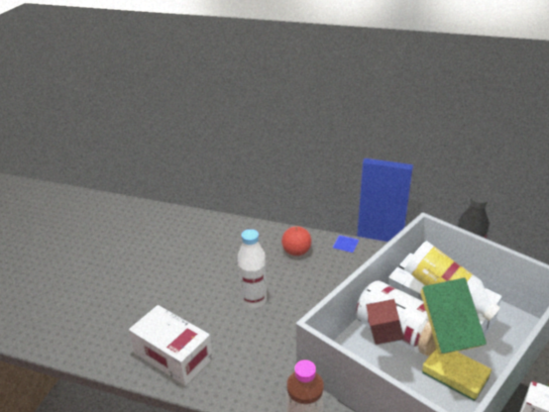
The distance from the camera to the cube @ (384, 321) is ninety-three centimetres.
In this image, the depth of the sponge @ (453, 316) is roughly ninety-two centimetres.
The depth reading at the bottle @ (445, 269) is one hundred centimetres.
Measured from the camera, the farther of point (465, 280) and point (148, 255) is point (148, 255).
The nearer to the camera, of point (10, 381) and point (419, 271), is point (419, 271).
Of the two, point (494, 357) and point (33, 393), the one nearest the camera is point (494, 357).
